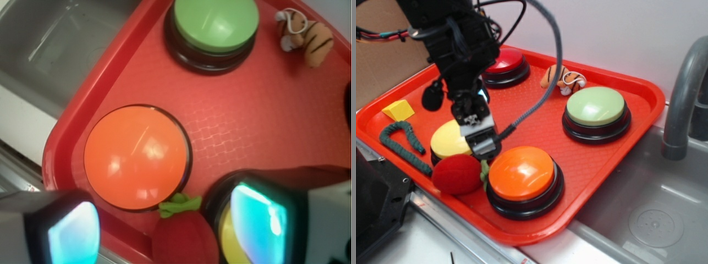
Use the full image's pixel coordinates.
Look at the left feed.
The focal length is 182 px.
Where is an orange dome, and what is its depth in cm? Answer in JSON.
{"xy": [136, 157], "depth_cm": 12.1}
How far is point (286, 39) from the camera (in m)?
0.16
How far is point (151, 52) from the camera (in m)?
0.17
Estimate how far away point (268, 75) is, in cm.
17.1
